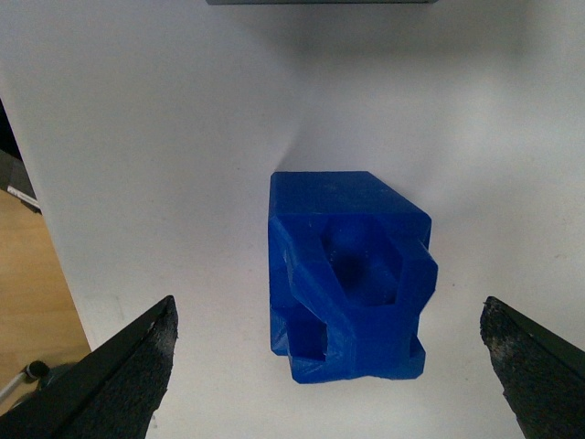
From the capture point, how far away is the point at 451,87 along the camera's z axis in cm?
14.7

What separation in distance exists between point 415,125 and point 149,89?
0.353ft

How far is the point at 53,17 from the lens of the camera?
0.13m

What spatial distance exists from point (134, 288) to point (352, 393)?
12.7 centimetres

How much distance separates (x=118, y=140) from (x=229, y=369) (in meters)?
0.12

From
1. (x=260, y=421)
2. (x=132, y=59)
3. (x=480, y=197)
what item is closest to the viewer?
(x=132, y=59)

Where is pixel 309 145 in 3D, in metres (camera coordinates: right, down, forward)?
(0.007, -0.032, 0.150)

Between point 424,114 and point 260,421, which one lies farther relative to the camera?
point 260,421

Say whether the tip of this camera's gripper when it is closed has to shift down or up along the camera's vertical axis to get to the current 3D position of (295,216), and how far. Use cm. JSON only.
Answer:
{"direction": "up", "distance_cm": 2.5}

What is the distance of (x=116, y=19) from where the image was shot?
13.2cm

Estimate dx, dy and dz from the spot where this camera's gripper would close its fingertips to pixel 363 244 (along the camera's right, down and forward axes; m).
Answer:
(0.012, -0.017, 0.003)

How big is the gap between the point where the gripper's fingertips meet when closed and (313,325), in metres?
0.007

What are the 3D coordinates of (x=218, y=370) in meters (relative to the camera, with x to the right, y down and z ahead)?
(-0.039, 0.076, 0.187)

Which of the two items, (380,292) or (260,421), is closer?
(380,292)

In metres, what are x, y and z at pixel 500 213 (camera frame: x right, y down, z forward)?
(0.097, -0.005, 0.169)

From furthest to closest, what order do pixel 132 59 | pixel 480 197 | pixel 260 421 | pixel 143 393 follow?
1. pixel 260 421
2. pixel 480 197
3. pixel 132 59
4. pixel 143 393

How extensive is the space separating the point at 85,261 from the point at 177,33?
104mm

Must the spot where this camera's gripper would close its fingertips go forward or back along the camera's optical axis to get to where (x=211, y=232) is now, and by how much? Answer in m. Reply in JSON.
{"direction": "forward", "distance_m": 0.060}

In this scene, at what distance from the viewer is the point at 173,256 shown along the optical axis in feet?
0.54

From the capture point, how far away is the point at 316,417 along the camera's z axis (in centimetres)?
20.3

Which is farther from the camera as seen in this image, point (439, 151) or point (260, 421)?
point (260, 421)

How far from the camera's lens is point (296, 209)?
104 mm

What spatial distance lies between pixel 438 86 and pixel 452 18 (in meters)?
0.03

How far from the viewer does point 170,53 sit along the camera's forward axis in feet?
0.45

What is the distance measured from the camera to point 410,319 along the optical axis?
86mm

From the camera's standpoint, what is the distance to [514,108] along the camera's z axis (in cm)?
15.2

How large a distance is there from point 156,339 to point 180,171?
0.273 feet
